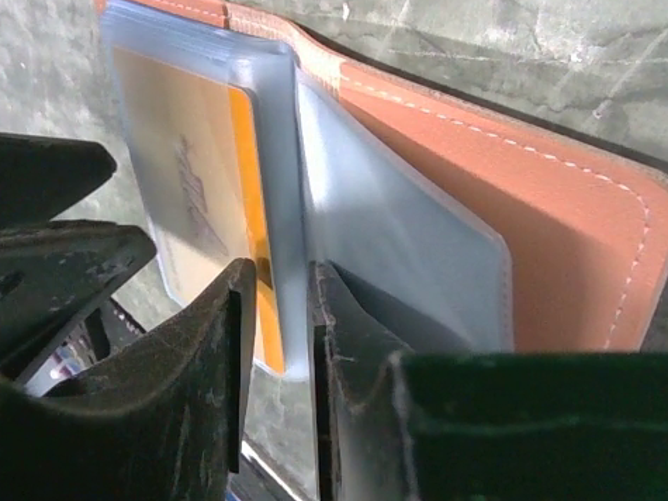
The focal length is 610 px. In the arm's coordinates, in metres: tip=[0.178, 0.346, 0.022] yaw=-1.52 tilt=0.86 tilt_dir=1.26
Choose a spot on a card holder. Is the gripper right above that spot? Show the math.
Card holder: at (585, 211)
Going straight down, the gripper lands at: (281, 274)
Gap right in the image ≈ 0.061 m
Gap up in the image ≈ 0.047 m
Image right, in the arm's axes = (cos(yaw), sin(yaw)) = (cos(-1.52), sin(-1.52)) = (0.051, -0.999)
Image up, in the arm's axes = (-sin(yaw), cos(yaw)) = (0.999, 0.051)
Move = gap right * image right + gap up * image up = 0.061 * (0.051, -0.999) + 0.047 * (0.999, 0.051) = (0.050, -0.059) m
Goal = tip + move = (0.178, 0.346) + (0.050, -0.059) = (0.228, 0.287) m
Distance to move = sqrt(0.050^2 + (-0.059)^2) = 0.077 m
Lined up (within 0.02 m)? 0.077 >= 0.02, so no
